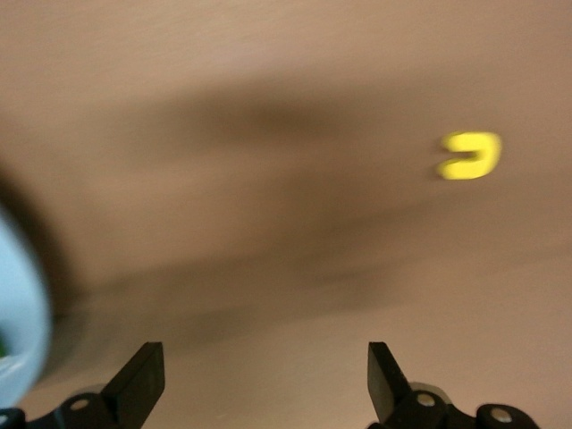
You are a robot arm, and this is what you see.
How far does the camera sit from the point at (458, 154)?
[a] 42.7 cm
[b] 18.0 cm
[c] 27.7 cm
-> [b] 18.0 cm
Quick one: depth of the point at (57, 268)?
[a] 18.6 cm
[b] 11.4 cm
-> [a] 18.6 cm
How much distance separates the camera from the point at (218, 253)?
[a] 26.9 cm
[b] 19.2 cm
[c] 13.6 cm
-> [b] 19.2 cm
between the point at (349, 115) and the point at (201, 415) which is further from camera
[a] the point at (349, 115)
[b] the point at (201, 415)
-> [b] the point at (201, 415)
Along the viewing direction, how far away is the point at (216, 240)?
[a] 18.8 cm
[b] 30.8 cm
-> [a] 18.8 cm
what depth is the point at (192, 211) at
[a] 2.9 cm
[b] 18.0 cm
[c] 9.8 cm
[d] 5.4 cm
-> [b] 18.0 cm
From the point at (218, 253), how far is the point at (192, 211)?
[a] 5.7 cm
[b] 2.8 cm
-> [b] 2.8 cm
